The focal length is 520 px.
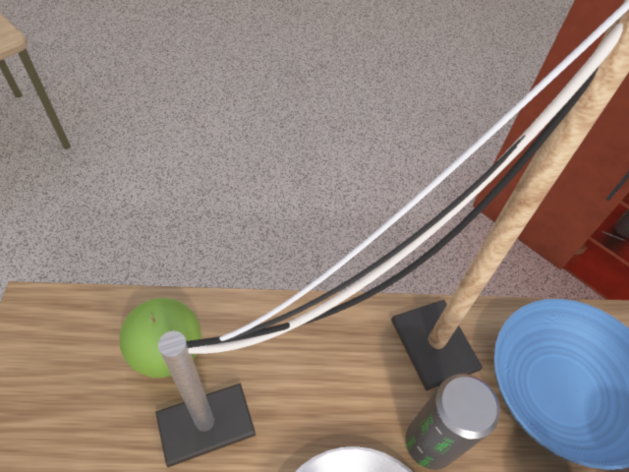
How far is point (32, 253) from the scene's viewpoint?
1.696 meters

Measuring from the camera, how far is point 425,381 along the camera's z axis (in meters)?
0.558

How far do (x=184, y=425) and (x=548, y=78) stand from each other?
1.458ft

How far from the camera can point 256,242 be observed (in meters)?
1.771

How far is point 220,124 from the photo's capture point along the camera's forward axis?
6.839 ft

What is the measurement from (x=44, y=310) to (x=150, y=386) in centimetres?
16.0

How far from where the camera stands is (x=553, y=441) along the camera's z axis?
52.9 centimetres

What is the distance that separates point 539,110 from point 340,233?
2.402 feet

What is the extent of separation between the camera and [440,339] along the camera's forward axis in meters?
0.559

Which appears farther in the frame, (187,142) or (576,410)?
(187,142)

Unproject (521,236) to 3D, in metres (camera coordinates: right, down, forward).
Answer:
(0.727, 0.001, 1.819)

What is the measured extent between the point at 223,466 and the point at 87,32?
2.386 m

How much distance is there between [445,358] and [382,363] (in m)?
0.069

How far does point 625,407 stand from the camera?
0.555 metres

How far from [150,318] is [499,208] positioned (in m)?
1.550

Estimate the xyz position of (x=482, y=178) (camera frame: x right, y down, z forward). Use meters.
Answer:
(0.106, -0.036, 0.328)

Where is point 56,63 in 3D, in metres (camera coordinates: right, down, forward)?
(-1.115, -0.746, 2.238)

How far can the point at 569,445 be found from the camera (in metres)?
0.528

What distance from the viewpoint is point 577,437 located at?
54.1 centimetres
